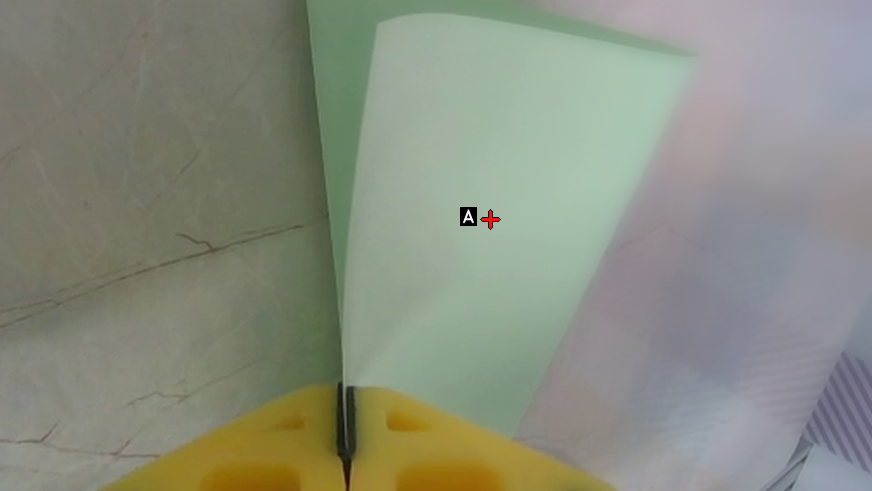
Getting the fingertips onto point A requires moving 26 millimeters right, 11 millimeters up and 37 millimeters forward.
